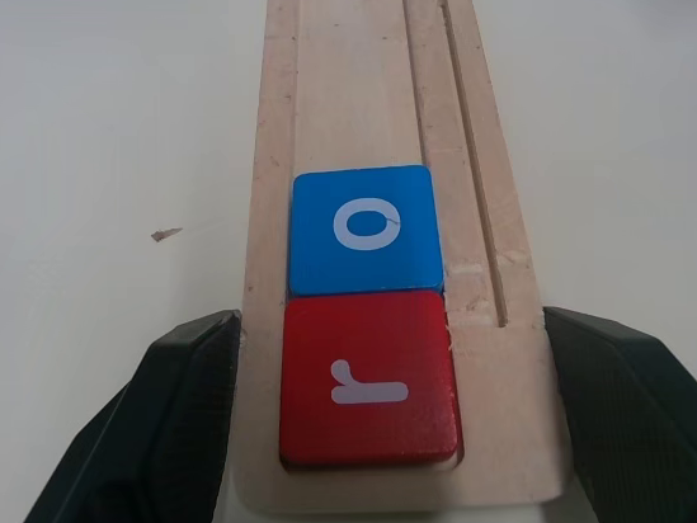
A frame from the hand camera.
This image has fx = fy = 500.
Could you estimate how far the spot at 396,290 is from the camera?
(A) 163 mm
(B) 97 mm

B

depth of the spot at 414,486
(A) 44 mm
(B) 83 mm

B

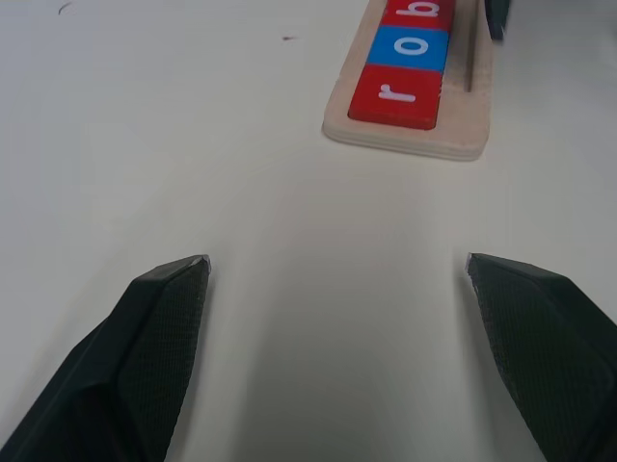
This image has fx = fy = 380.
Could you estimate how far the spot at 410,72 is from the camera?
(A) 141 mm
(B) 602 mm
(C) 291 mm

A

depth of the spot at 208,295
(A) 50 mm
(B) 108 mm

B

